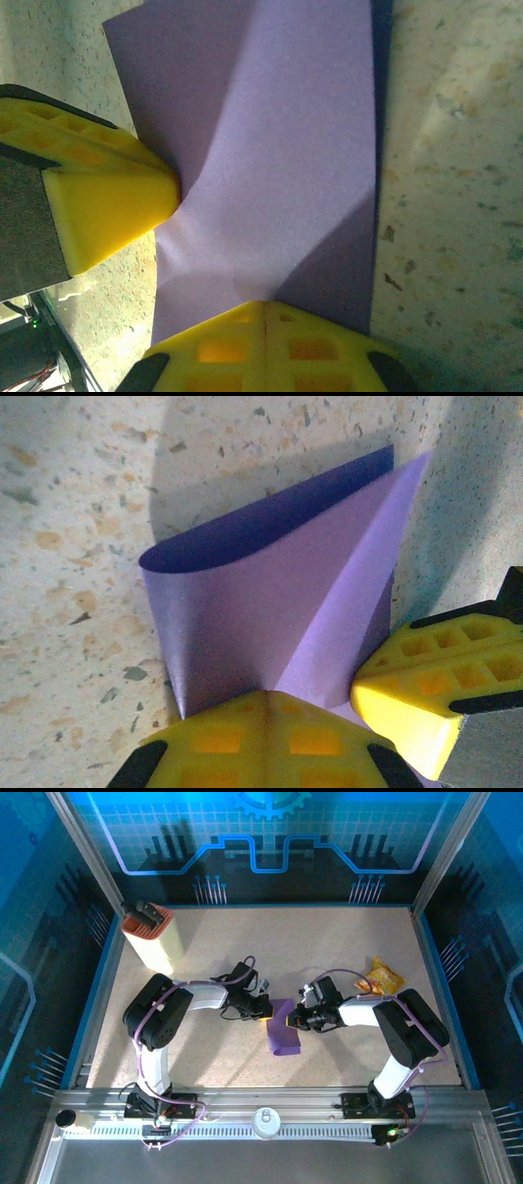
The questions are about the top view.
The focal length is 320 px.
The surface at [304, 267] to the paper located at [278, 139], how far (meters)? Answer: approximately 0.032 meters
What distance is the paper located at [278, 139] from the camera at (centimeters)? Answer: approximately 7.7 centimeters
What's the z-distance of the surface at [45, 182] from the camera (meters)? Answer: approximately 0.080 meters
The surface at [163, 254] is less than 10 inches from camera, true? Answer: yes
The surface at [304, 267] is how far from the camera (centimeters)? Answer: approximately 8.0 centimeters
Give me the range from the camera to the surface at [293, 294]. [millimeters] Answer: approximately 85 millimeters
